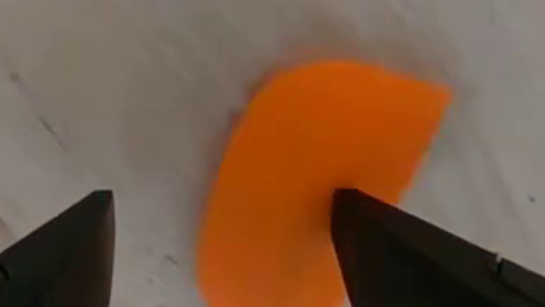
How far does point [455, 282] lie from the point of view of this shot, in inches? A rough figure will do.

3

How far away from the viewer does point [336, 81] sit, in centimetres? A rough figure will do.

10

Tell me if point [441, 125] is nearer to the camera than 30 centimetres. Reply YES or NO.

YES

